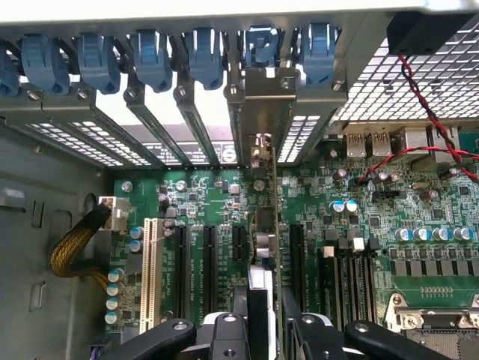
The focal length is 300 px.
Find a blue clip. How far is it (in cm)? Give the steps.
Position in the image: (99, 65)
Edges: (93, 34), (103, 93)
Span in pixels = √((103 − 93)² + (93 − 34)²) = 60 px
True span ≈ 2.1 cm
Distance from the camera = focal length × true span / span in pixels = 300 × 2.1 / 60 = 10.5 cm
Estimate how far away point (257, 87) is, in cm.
11.6
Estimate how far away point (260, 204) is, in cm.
21.9
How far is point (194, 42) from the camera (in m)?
0.101
